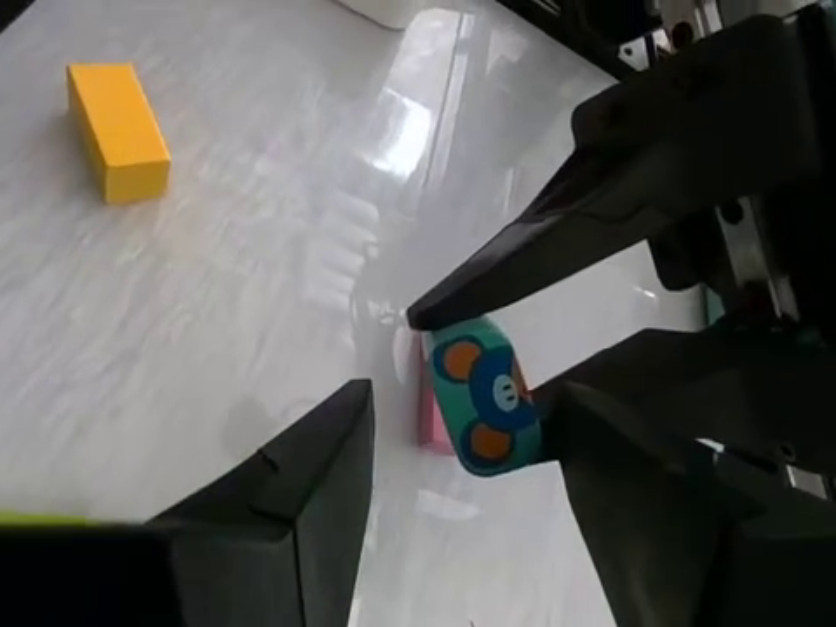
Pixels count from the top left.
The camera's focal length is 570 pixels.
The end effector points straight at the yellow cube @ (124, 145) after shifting 0.141 metres left and 0.038 metres up.
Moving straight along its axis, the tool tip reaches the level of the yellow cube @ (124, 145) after 0.174 metres.
